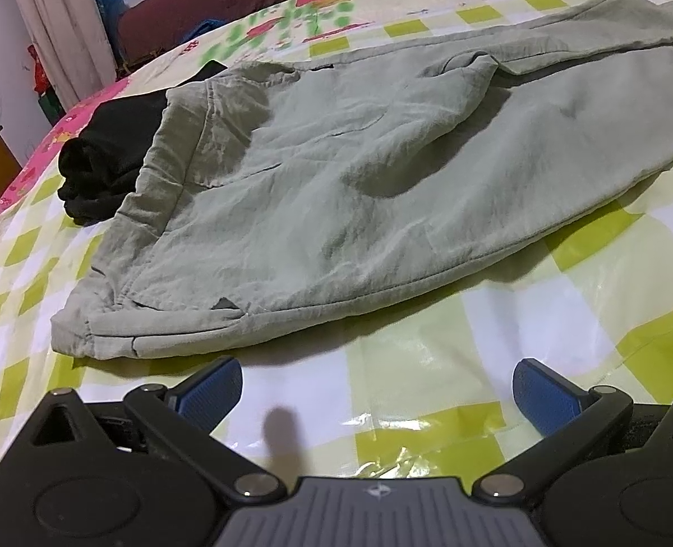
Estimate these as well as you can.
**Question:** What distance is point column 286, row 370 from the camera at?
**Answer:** 0.182 m.

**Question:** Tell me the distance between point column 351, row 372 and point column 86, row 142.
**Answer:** 0.345 m.

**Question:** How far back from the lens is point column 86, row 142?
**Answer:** 0.340 m.

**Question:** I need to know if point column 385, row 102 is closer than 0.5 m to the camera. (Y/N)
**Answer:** Y.

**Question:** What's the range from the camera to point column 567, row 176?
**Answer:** 0.206 m.

